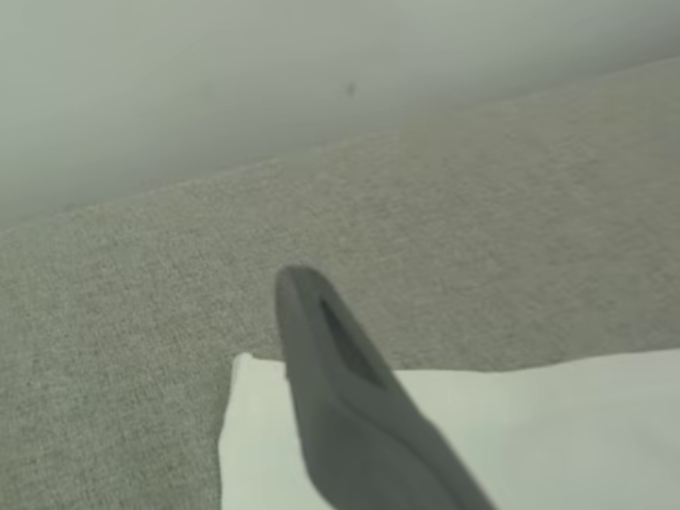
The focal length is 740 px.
Q1. Compare the depth of the spot at pixel (437, 312) and the spot at pixel (622, 147). Which is farther? Tell me briefly.
A1. The spot at pixel (622, 147).

Q2. i need the depth for the spot at pixel (290, 486)
(Unit: inches) A rough figure will do. Tell me briefly.
A2. Approximately 7 in.

Q3. Work out how far the spot at pixel (246, 362) is from the camera's viewpoint. (Unit: inches) A rough figure will do. Answer in a sentence.
A3. Its depth is about 8 in.

Q4. Along the viewing direction, how far away is the spot at pixel (433, 345)? (Unit: inches) A rough figure will do. Answer in a sentence.
A4. It's 9 in away.

Q5. What's the z-distance of the spot at pixel (661, 140) from the camera? (Unit: inches) A rough figure will do. Answer in a sentence.
A5. The spot at pixel (661, 140) sits about 13 in away.

Q6. How far back from the lens is the spot at pixel (341, 213)? (Unit: inches) A rough figure will do. Tell me briefly.
A6. Depth: 10 in.

Q7. Calculate the distance from the spot at pixel (246, 362) to the spot at pixel (661, 140). (Unit: inches) A rough figure will do. Tell me briefly.
A7. Best guess: 8 in.

Q8. Between the spot at pixel (622, 147) and the spot at pixel (433, 345), what's the distance? (Unit: inches) A rough figure will do. Tell me briefly.
A8. Roughly 5 in in a straight line.

